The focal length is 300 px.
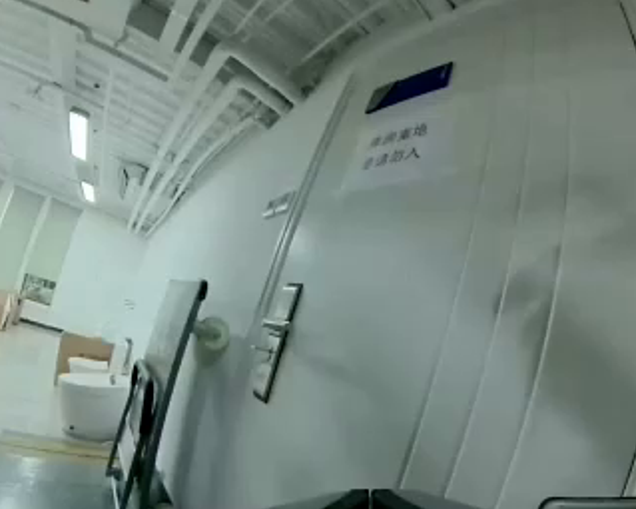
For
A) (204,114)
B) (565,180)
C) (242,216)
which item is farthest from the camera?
(204,114)

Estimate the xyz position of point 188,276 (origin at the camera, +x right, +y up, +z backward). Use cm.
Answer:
(-86.4, -11.8, -199.1)

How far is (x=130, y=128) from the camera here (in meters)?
2.993

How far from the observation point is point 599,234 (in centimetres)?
33.8

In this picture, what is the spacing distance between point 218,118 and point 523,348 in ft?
7.449

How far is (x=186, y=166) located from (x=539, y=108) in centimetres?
308.8

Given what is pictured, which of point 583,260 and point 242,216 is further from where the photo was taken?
point 242,216

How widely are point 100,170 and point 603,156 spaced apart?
200.74 inches

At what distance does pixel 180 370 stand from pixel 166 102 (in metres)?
2.268

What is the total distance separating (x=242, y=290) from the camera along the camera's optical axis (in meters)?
1.177

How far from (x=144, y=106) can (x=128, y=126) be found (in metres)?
0.504

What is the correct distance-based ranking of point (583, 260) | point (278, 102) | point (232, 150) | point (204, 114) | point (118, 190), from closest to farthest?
point (583, 260) → point (278, 102) → point (204, 114) → point (232, 150) → point (118, 190)

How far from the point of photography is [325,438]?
0.521 m

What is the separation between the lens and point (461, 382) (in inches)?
15.24

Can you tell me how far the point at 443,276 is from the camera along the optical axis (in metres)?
0.498

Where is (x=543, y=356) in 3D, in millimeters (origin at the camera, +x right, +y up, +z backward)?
(303, -121, -321)

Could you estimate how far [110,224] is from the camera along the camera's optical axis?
5.186 m

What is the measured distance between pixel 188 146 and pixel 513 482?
2.859 metres

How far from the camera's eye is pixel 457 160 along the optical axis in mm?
599

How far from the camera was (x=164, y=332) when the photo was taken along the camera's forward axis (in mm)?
1180

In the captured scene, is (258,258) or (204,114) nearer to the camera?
(258,258)

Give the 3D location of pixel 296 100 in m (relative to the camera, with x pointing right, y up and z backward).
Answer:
(-0.130, 0.838, -1.662)
